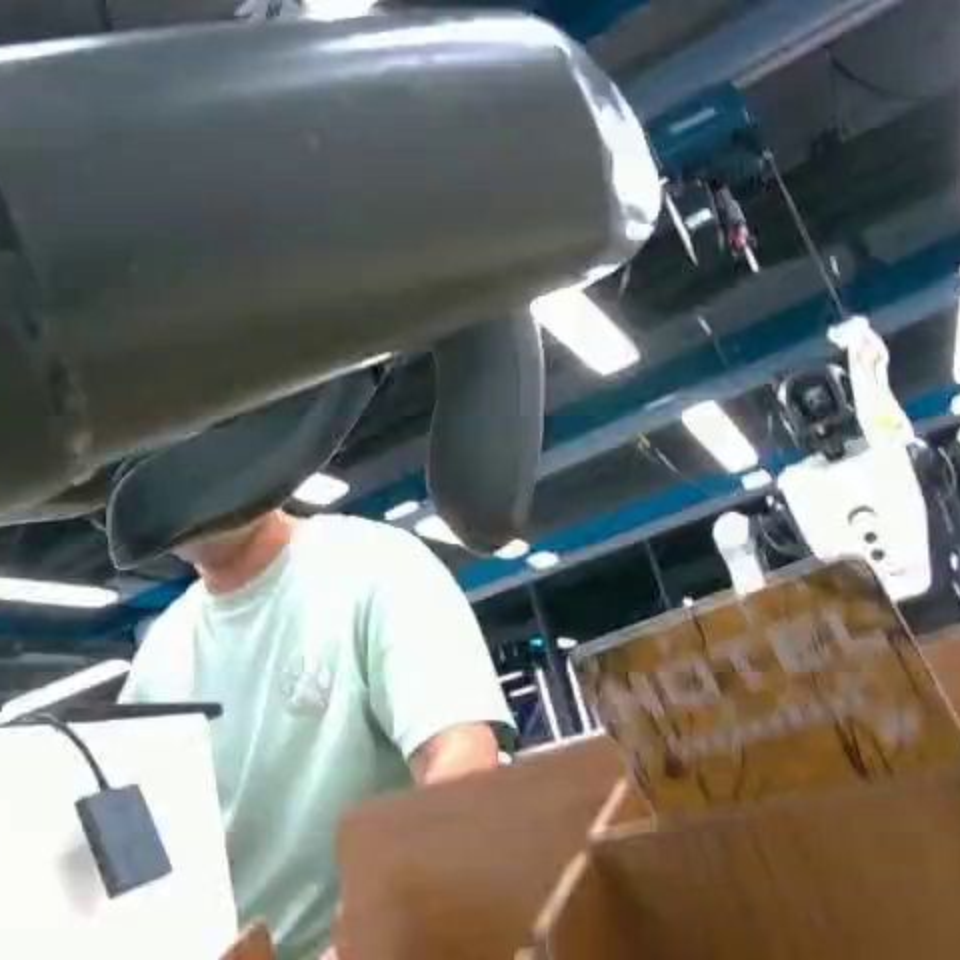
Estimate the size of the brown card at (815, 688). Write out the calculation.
Actual span ≈ 5.6 cm
Opposite edges: (626, 760), (918, 650)
Apparent span = √((918 - 626)² + (760 - 650)²) = 312 px
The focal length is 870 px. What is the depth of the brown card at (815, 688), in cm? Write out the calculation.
Depth = focal length × actual span / apparent span = 870 × 5.6 / 312 = 15.6 cm
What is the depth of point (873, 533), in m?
1.802
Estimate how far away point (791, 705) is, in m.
0.154
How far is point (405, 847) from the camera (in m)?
0.231
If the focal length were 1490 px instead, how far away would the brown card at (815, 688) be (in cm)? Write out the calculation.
Depth = focal length × actual span / apparent span = 1490 × 5.6 / 312 = 26.7 cm
